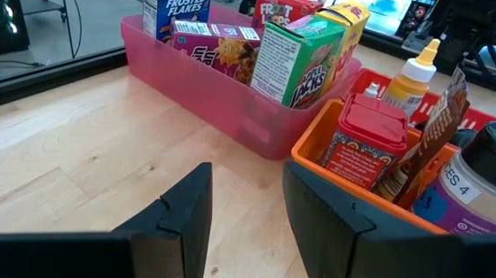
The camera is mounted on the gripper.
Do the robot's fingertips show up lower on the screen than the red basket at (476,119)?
Yes.
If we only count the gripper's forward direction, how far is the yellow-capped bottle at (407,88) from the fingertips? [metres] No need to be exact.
0.19 metres.
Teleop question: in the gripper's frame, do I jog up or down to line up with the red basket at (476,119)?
Down.
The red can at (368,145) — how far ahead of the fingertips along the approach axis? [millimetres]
80 millimetres.
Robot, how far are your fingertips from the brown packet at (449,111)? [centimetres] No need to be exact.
16 centimetres.
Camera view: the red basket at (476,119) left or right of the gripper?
Right.
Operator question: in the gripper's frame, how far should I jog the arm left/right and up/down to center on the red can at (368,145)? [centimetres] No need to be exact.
Right: 9 centimetres, down: 3 centimetres.
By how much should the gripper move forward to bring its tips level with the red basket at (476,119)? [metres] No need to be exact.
0.20 metres.
